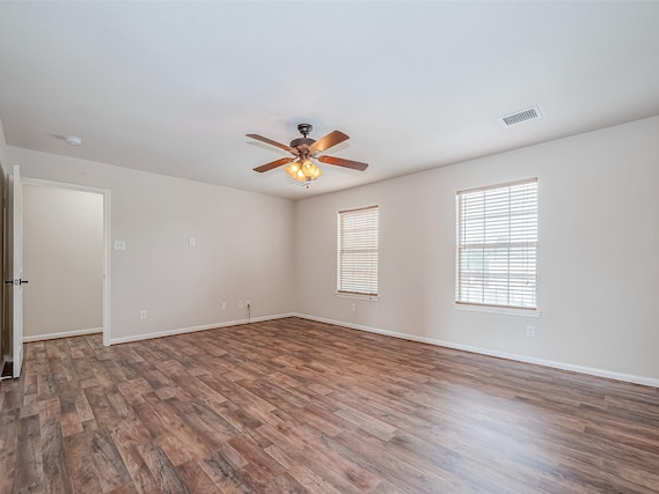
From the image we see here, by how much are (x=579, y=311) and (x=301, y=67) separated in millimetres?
3702

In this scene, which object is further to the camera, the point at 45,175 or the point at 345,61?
the point at 45,175

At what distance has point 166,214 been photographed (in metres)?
5.05

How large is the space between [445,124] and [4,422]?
446cm

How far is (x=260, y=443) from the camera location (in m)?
2.10

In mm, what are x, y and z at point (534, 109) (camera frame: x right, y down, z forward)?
(1831, -1234, 2900)

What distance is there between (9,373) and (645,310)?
253 inches

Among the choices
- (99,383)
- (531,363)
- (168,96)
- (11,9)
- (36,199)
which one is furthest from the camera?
(36,199)

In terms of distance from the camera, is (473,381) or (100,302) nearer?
(473,381)

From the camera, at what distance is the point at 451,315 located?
4.44 meters

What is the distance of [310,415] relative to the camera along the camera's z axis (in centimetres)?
249

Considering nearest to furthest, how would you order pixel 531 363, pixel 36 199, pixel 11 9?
1. pixel 11 9
2. pixel 531 363
3. pixel 36 199

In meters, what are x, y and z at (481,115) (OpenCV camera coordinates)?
(1.40, -1.23, 2.99)

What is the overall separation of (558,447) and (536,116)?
2732 millimetres

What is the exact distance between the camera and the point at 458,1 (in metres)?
1.69

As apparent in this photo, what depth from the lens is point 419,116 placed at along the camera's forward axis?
299cm

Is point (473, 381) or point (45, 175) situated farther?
point (45, 175)

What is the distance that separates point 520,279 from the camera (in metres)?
3.90

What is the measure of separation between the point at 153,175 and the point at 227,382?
11.5 ft

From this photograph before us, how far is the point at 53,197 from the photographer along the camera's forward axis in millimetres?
4854

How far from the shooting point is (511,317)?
3.92 meters

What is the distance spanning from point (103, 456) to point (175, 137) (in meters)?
2.95

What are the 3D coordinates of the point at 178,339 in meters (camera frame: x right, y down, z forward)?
(-2.30, 1.41, 4.77)
